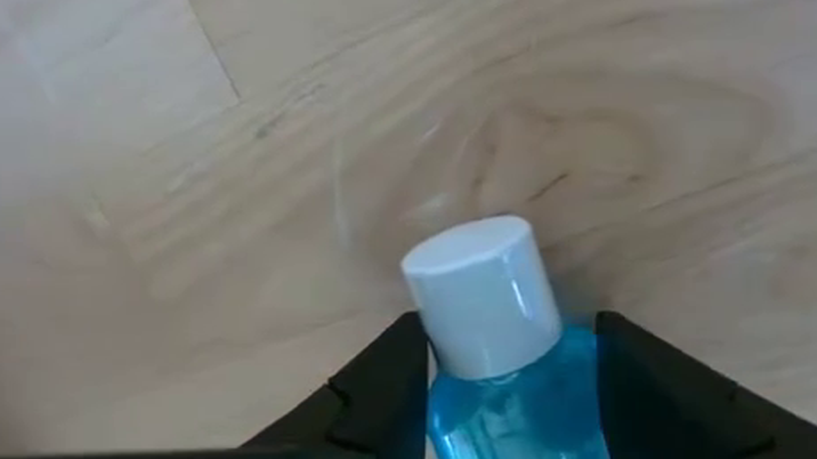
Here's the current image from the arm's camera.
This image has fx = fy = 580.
- lateral correction for the small teal white-capped tube seen at (490, 354): 0.2 inches to the left
